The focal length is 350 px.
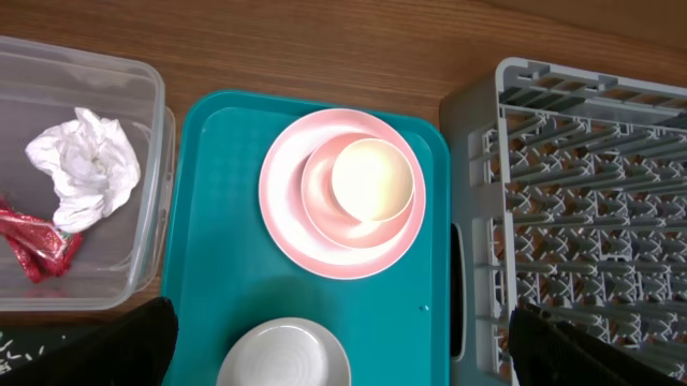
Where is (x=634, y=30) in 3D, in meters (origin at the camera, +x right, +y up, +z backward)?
(0.480, 0.270, -0.571)

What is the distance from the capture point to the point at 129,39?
1.202ft

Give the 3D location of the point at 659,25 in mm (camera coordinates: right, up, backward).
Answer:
(535, 287, -588)

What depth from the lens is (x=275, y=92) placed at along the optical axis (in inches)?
15.69

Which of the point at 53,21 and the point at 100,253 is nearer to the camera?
the point at 100,253

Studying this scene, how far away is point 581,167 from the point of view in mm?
451

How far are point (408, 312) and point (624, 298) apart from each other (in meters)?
0.297

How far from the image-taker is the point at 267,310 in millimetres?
358

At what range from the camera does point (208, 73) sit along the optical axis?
382 millimetres

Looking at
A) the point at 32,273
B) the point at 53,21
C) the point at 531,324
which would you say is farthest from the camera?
the point at 53,21

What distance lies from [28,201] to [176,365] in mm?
205

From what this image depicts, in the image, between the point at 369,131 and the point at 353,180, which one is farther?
the point at 369,131

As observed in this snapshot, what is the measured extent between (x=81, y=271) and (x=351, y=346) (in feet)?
0.897

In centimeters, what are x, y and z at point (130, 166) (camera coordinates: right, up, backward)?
(-19.7, 2.5, -31.9)

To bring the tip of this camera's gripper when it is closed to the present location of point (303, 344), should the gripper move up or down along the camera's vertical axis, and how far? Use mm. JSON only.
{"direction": "down", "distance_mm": 122}

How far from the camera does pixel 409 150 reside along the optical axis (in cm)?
40.0

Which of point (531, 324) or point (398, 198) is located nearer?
point (531, 324)

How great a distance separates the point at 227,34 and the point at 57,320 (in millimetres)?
331

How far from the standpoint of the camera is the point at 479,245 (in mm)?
368

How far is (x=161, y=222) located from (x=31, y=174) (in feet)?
0.404

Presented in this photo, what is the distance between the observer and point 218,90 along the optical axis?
0.366 meters

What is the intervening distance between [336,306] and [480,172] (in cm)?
21.1

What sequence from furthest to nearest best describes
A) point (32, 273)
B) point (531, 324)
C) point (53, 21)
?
point (53, 21), point (32, 273), point (531, 324)

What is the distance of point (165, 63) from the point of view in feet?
1.222

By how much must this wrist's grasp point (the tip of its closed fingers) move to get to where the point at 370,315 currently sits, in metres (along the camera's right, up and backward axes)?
(0.030, -0.101, -0.289)

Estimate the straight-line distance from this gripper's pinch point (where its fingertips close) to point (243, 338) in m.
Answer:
0.267

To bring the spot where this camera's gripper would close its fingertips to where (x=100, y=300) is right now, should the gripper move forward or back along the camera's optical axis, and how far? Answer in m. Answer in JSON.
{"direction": "forward", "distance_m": 0.146}
